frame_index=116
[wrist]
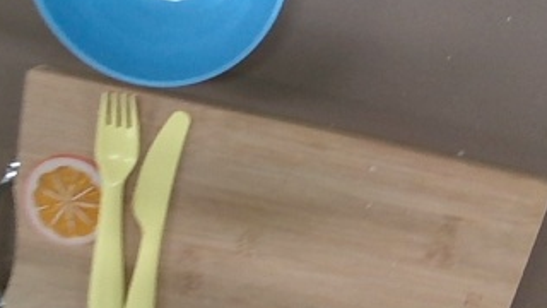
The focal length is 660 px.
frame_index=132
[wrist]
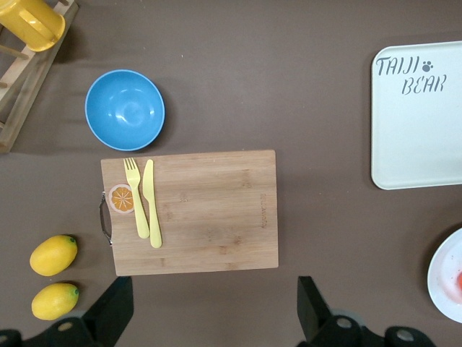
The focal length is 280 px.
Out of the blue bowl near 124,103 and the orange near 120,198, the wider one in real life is the blue bowl.
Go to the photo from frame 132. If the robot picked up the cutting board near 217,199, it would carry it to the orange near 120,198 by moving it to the left in the frame.
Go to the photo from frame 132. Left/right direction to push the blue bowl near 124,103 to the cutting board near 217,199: right.
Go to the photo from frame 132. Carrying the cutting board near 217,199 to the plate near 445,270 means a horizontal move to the right in the frame.
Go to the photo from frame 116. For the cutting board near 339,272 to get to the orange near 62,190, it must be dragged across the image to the left.
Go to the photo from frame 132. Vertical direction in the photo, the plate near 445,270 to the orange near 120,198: up.
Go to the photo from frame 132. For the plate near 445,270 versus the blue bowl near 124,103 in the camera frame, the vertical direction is down.
